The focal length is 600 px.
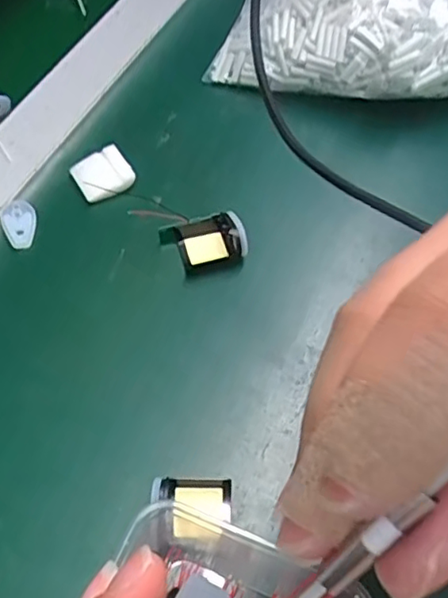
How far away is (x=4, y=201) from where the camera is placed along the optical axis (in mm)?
412

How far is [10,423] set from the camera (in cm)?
33.7

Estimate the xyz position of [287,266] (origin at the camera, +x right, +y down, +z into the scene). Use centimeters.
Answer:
(4.1, -2.0, 38.9)

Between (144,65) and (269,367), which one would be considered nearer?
(269,367)

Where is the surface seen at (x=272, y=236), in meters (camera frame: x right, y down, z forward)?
(0.032, -0.040, 0.395)

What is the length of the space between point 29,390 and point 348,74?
0.313m

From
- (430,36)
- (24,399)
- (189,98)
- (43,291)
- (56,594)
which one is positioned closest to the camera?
(56,594)

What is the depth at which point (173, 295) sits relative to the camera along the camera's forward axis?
0.381 metres

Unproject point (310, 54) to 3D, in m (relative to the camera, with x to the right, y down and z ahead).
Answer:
(0.063, -0.177, 0.447)

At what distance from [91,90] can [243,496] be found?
0.326m

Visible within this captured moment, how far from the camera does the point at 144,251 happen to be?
0.400m

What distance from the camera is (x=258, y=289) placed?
383 millimetres

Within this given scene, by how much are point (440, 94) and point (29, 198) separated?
31.4 centimetres

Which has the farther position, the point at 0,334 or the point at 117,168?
the point at 117,168

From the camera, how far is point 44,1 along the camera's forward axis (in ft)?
1.807

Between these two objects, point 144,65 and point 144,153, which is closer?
point 144,153

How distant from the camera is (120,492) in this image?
12.59 inches

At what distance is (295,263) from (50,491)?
0.202m

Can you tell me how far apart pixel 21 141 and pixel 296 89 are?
20.7 cm

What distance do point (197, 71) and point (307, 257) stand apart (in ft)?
0.624

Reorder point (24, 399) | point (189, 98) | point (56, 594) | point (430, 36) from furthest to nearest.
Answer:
point (189, 98) → point (430, 36) → point (24, 399) → point (56, 594)

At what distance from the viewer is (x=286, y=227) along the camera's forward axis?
40.1cm

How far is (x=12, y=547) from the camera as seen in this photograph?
0.989 ft
